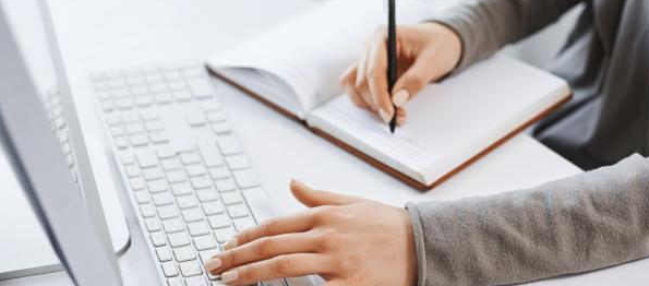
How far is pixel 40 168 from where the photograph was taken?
1.50 feet

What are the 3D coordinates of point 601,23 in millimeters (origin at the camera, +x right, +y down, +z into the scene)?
(379, -163, 1050)

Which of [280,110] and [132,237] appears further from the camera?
[280,110]

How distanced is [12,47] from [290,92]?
20.6 inches

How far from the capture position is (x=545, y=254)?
69 cm

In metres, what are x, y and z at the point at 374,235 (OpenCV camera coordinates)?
(0.05, 0.08, 0.70)

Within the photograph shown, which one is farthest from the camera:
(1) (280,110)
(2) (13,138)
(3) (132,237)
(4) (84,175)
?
(1) (280,110)

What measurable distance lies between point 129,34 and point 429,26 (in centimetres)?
44

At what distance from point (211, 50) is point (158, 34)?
0.32ft

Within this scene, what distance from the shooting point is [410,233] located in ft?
2.30

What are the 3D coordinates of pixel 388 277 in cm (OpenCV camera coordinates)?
(6, 12, 68)

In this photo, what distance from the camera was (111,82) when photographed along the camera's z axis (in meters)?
1.00

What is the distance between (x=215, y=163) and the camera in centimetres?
85

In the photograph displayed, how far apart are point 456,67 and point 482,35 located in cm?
7

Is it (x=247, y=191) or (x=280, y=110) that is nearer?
(x=247, y=191)

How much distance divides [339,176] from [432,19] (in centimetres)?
28

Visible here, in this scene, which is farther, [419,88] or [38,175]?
[419,88]

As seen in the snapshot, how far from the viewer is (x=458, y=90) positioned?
930 millimetres

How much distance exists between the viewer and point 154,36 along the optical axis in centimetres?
113

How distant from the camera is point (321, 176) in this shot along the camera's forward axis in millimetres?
845

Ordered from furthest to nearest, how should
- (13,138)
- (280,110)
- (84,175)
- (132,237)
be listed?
(280,110) > (132,237) > (84,175) > (13,138)

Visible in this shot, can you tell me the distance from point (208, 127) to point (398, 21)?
296 millimetres

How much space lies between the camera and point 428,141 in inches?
33.0
